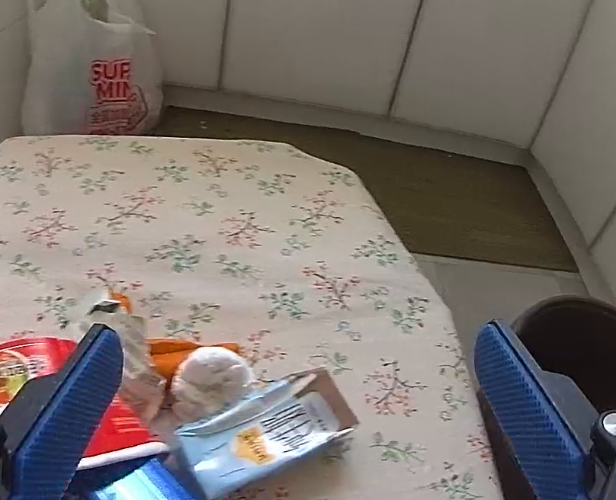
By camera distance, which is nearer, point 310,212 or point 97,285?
point 97,285

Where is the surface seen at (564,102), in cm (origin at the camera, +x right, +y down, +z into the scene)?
(61.9, -33.8, 96.7)

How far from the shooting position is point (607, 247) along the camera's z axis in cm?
79.8

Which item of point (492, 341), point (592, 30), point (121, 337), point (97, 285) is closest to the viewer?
point (492, 341)

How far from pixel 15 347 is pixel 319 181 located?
0.40 metres

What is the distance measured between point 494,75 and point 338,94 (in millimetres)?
376

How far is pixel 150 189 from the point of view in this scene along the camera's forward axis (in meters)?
0.49

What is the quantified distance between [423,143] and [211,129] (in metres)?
0.52

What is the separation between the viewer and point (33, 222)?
42.3 centimetres

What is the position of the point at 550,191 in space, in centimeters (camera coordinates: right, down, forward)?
(61.3, -13.5, 107.2)

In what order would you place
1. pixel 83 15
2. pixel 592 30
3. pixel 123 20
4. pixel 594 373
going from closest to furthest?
pixel 594 373 → pixel 83 15 → pixel 123 20 → pixel 592 30

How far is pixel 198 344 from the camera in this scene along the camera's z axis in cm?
37.3

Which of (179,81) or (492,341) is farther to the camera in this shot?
(179,81)

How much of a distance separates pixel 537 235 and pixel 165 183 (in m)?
0.85

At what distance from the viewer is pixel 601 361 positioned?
0.47 metres

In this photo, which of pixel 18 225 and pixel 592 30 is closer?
pixel 18 225

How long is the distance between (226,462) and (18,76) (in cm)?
86.1

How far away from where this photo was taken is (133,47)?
79.8 centimetres

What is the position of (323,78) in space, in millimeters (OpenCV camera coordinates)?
(36, -385, 1013)

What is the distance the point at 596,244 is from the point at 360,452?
757mm

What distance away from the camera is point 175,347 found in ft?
1.12

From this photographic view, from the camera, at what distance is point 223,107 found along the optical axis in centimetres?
107.2

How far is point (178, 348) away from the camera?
342 mm
